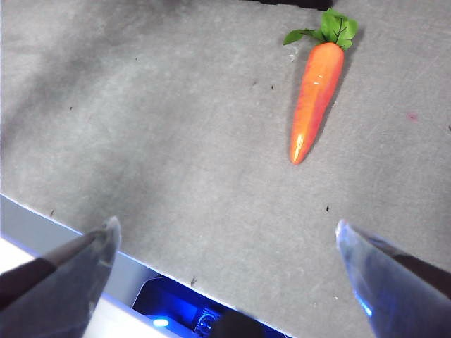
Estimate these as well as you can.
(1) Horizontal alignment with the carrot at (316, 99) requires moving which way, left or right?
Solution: right
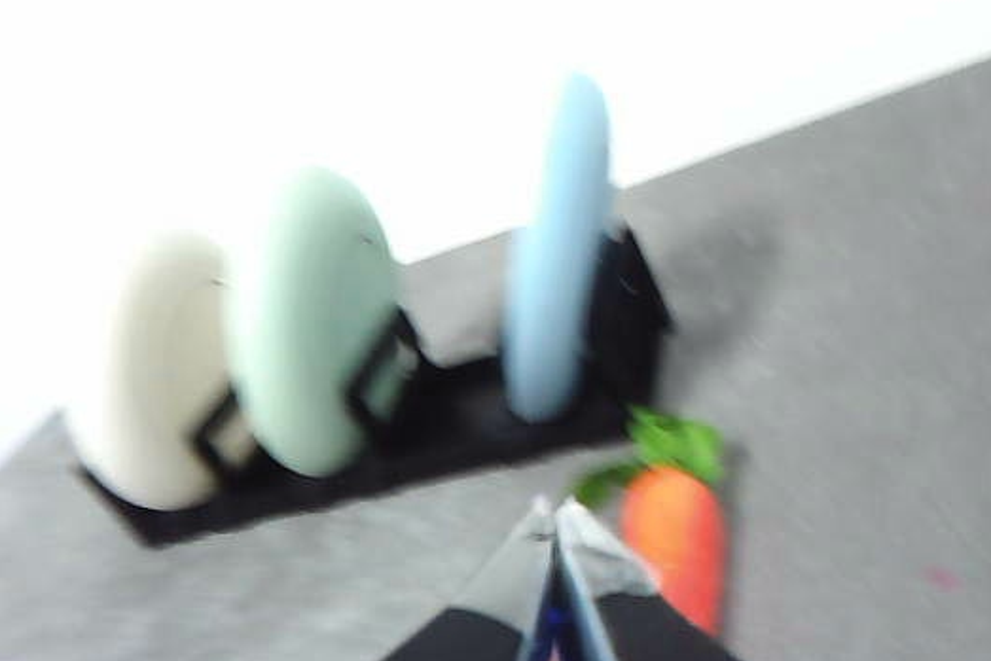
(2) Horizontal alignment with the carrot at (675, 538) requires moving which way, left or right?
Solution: right
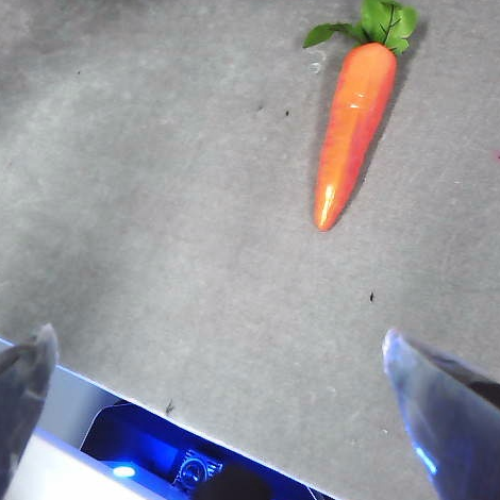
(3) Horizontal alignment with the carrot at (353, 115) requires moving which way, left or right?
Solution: right
